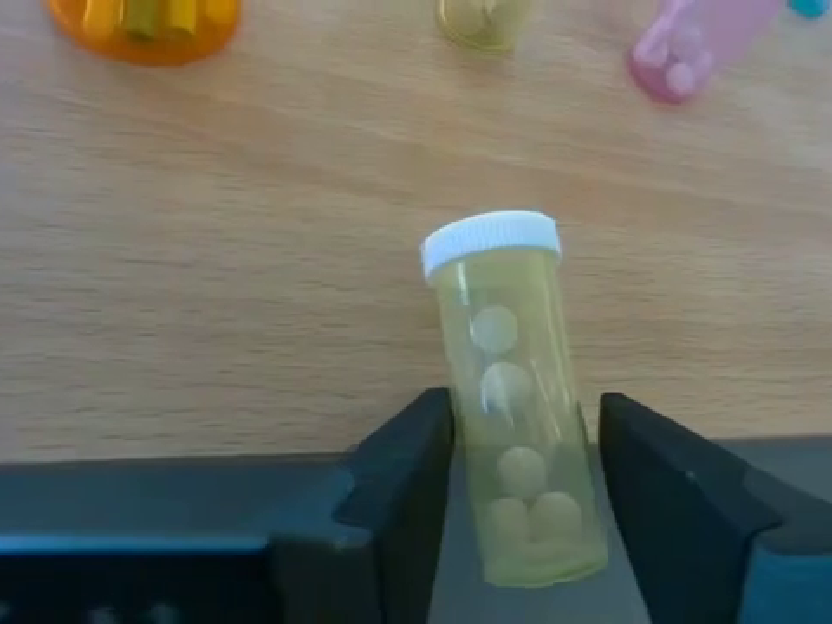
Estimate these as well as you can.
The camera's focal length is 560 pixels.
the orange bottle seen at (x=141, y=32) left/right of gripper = Left.
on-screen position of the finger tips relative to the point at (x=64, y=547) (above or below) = Above.
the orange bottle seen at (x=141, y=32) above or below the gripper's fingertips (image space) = Above.
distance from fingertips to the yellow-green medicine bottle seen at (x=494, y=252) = 33mm.
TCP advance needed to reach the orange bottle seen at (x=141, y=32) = 25mm.
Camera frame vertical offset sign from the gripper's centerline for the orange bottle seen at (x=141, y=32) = Up.
